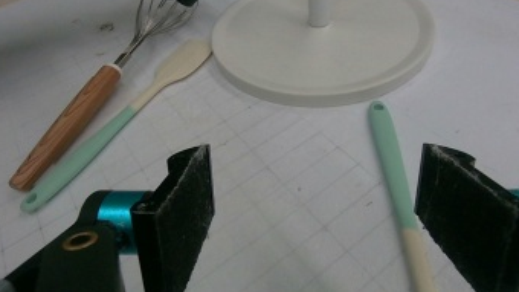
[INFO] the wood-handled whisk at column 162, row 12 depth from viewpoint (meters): 0.38
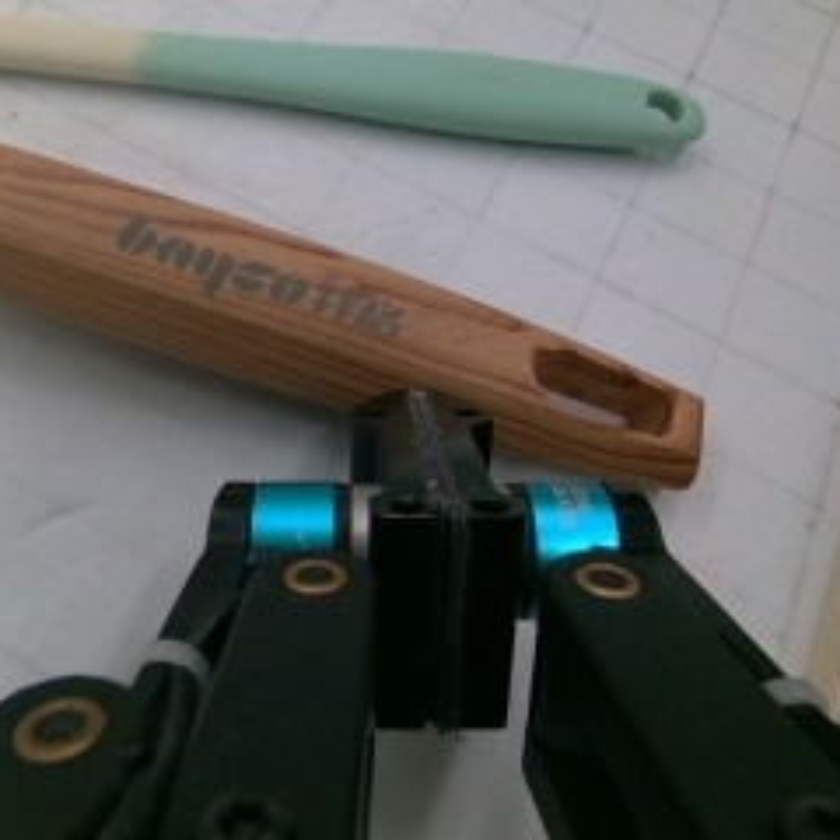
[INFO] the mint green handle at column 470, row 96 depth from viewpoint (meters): 0.14
